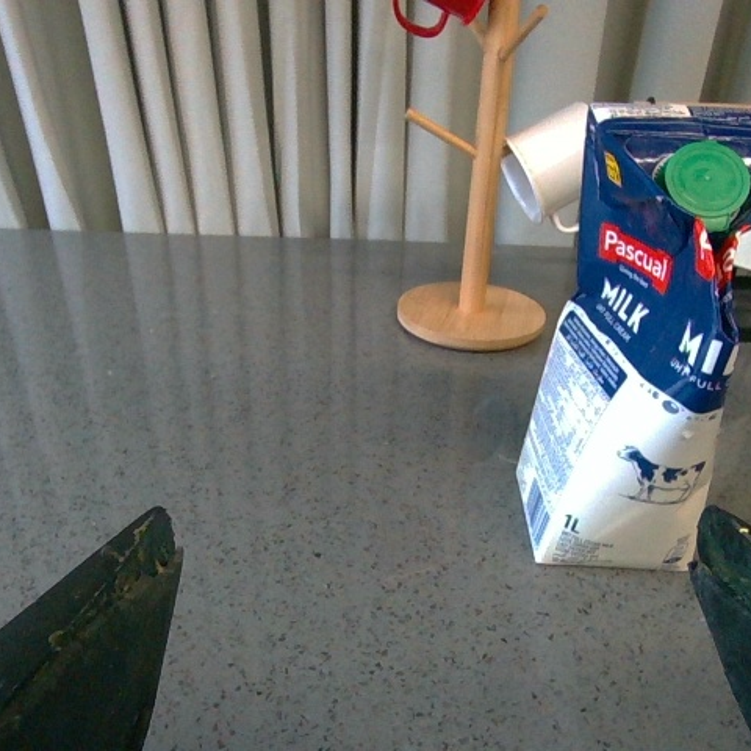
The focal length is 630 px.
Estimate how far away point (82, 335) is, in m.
0.498
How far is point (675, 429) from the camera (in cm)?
22.6
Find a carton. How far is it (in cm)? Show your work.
Pixel: (636, 343)
Edge pixels: (606, 565), (697, 105)
Size in pixels = sqrt((697 - 606)^2 + (565 - 105)^2) = 469 px
Actual size: about 19.8 cm
Distance from the camera = focal length * actual size / size in pixels = 630 * 19.8 / 469 = 26.6 cm
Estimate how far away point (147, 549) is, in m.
0.086
